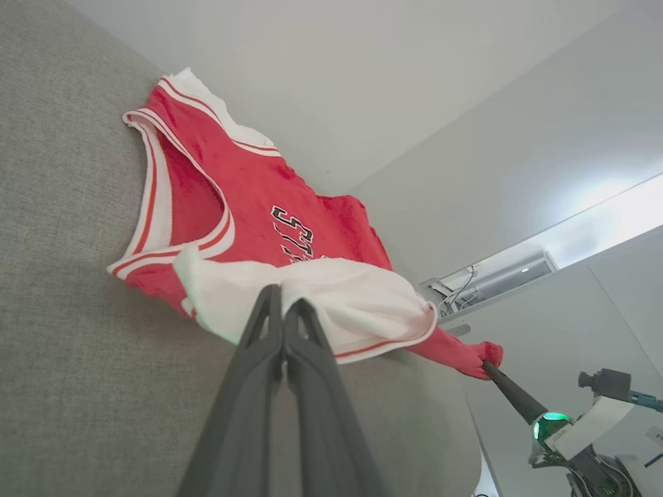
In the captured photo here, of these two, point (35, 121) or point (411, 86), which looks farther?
point (411, 86)

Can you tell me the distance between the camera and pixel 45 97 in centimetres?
19.0

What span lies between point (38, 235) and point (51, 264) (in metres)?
0.02

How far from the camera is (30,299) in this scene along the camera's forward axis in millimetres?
140

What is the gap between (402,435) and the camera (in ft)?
1.25

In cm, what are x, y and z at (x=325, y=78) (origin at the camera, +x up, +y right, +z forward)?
(31.5, -1.1, 60.9)

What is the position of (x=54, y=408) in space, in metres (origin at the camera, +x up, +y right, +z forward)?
(-0.073, -0.124, 0.134)

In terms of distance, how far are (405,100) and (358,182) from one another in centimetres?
25.9

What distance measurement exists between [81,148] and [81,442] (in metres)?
0.17

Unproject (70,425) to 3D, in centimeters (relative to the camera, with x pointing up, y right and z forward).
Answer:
(-8.2, -11.8, 13.8)

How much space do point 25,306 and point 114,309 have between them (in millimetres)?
42

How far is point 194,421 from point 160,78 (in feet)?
1.04

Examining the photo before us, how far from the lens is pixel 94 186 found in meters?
0.19

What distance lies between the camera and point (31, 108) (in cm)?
17.8

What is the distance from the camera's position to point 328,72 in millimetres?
601

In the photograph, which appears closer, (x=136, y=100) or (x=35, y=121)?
(x=35, y=121)

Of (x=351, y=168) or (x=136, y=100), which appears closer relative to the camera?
(x=136, y=100)

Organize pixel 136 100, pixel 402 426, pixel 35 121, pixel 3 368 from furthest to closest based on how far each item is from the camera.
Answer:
pixel 402 426 > pixel 136 100 > pixel 35 121 > pixel 3 368

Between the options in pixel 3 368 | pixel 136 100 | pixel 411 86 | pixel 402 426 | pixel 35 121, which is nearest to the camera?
pixel 3 368

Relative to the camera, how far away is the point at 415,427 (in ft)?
1.37

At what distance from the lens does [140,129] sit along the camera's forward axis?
0.24 meters

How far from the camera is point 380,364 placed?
413 millimetres

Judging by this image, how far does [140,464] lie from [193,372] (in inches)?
2.11
